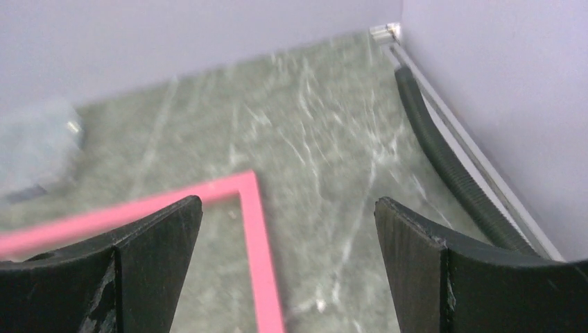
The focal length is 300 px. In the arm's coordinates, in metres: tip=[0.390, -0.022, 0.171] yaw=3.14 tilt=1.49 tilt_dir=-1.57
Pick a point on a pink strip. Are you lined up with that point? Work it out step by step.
Pink strip: at (59, 232)
Going straight down, the gripper lands at: (317, 286)
Gap right in the image ≈ -0.291 m
Gap up in the image ≈ 0.065 m
Image right, in the arm's axes = (cos(yaw), sin(yaw)) = (cos(3.14), sin(3.14)) = (-1.000, 0.002)
Image up, in the arm's axes = (-sin(yaw), cos(yaw)) = (-0.002, -1.000)
Move = gap right * image right + gap up * image up = -0.291 * (-1.000, 0.002) + 0.065 * (-0.002, -1.000) = (0.291, -0.066) m
Goal = tip + move = (0.390, -0.022) + (0.291, -0.066) = (0.681, -0.088) m
Length of the move = sqrt(0.291^2 + (-0.066)^2) = 0.298 m
Lined up (within 0.02 m)? 0.298 >= 0.02, so no
